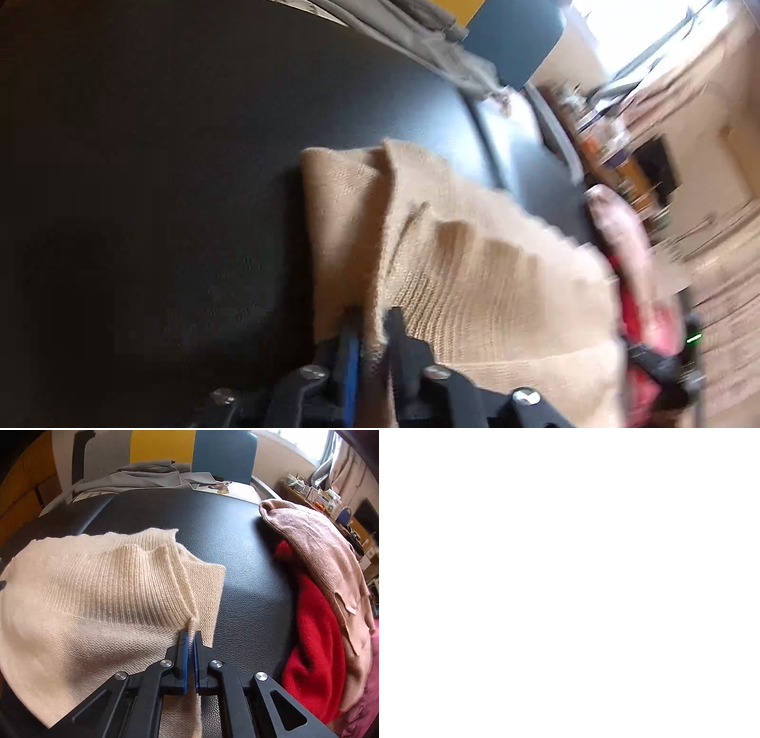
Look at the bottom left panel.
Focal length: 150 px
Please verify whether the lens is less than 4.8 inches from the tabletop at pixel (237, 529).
Nope
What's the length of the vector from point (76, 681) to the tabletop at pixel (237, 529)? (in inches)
Approximately 12.8 inches
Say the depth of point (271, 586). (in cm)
Approximately 18.7 centimetres
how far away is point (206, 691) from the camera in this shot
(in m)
Approximately 0.065 metres
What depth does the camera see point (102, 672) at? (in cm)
Approximately 9.6 centimetres
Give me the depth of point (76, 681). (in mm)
Approximately 87 millimetres
